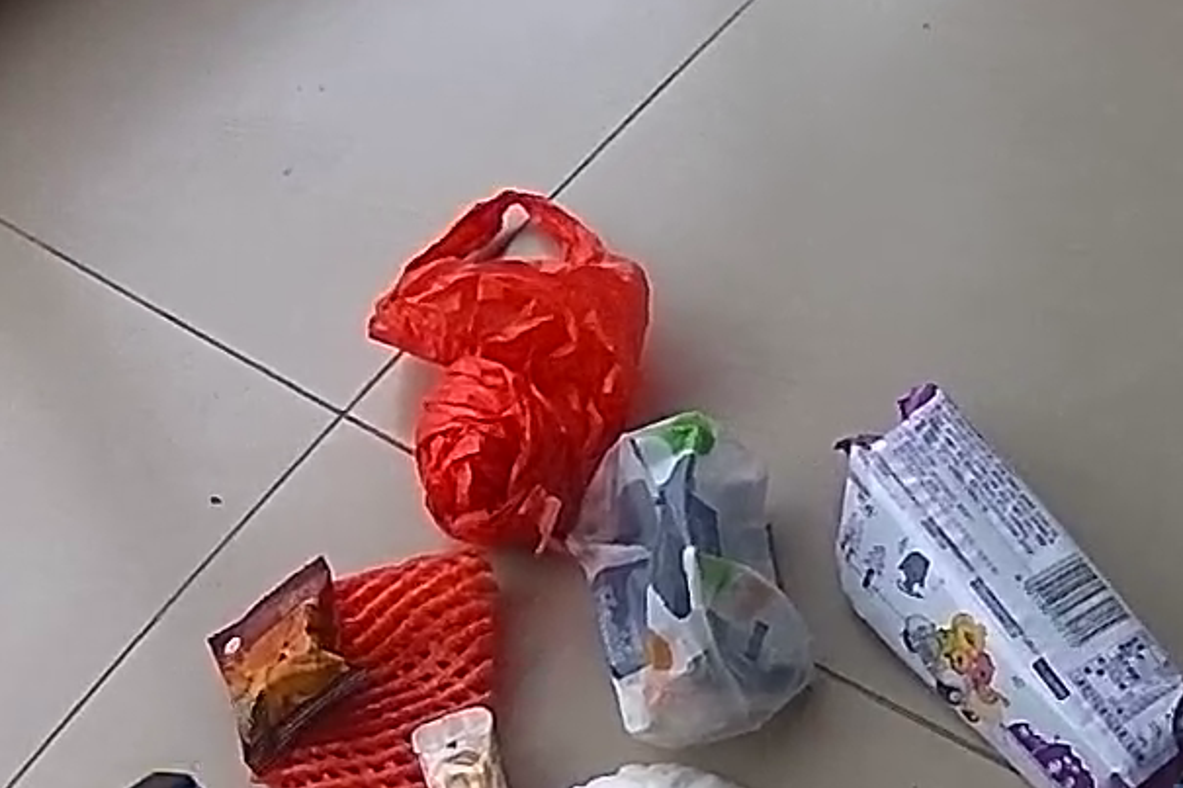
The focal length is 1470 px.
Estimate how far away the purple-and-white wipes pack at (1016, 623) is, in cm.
51.2
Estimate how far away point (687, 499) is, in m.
0.511
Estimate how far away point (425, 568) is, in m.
0.539
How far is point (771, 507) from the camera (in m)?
0.575
